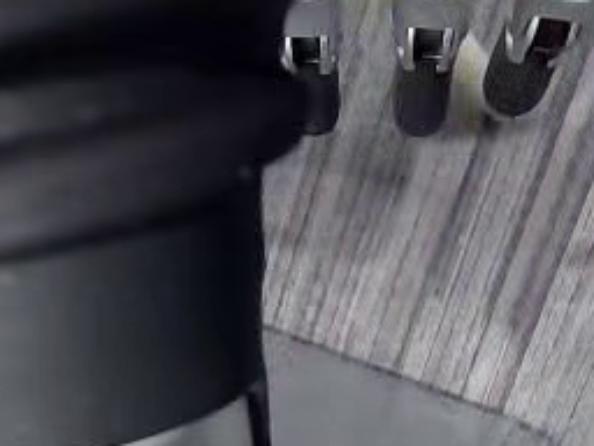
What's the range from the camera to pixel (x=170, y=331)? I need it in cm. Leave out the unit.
6.0

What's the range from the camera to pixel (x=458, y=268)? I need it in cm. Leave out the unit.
61.0

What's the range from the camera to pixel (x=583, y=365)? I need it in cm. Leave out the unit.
57.2

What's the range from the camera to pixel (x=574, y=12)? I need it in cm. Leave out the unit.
18.6

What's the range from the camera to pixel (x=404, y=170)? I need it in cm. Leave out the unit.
62.8

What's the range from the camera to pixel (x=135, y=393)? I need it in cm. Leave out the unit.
5.9

